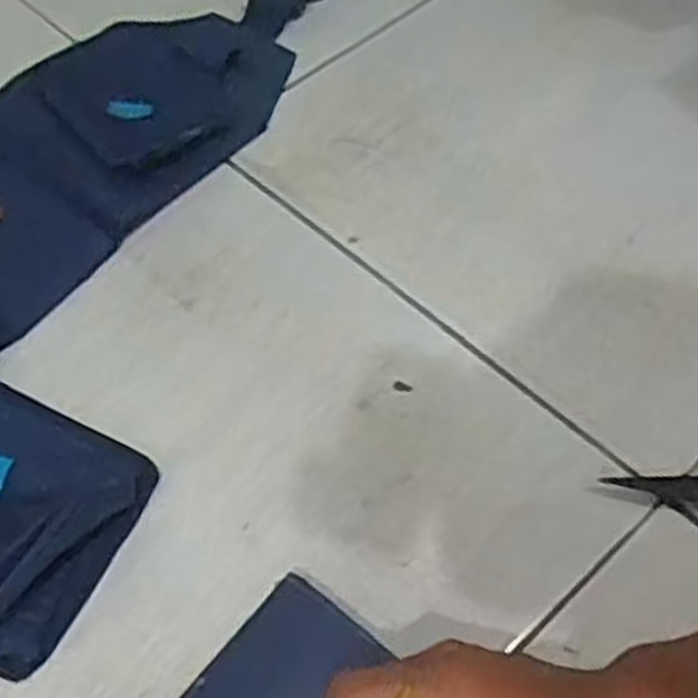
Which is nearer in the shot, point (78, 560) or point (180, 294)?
point (78, 560)

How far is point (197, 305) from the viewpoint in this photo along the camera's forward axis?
0.61 metres

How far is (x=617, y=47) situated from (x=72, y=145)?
1.365ft

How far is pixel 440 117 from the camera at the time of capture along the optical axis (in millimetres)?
706

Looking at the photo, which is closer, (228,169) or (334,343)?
(334,343)

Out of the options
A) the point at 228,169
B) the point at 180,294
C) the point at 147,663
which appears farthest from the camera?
the point at 228,169

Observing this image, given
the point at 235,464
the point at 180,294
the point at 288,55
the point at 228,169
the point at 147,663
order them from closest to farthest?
the point at 147,663 → the point at 235,464 → the point at 180,294 → the point at 228,169 → the point at 288,55

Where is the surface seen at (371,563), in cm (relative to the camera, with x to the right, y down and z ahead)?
(1.2, 11.4, 51.7)

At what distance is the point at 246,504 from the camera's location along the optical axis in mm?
538

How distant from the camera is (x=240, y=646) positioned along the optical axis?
43.0cm

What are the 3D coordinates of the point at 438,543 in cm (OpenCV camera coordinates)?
(4.7, 10.5, 52.5)

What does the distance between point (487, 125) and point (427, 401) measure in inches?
9.56

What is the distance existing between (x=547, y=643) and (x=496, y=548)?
55mm

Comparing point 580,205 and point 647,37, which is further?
point 647,37

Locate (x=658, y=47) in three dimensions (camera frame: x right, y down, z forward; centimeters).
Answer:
(23.5, -23.0, 75.6)

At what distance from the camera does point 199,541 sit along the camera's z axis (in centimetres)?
52.3

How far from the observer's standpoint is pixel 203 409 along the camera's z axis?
1.863 ft

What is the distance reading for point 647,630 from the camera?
1.654 ft

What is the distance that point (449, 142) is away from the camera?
698 millimetres

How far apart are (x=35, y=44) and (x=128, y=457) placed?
0.40 metres

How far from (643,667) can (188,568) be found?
23.8cm

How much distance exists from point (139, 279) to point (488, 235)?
23.5 centimetres

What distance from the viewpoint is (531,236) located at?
0.65 metres
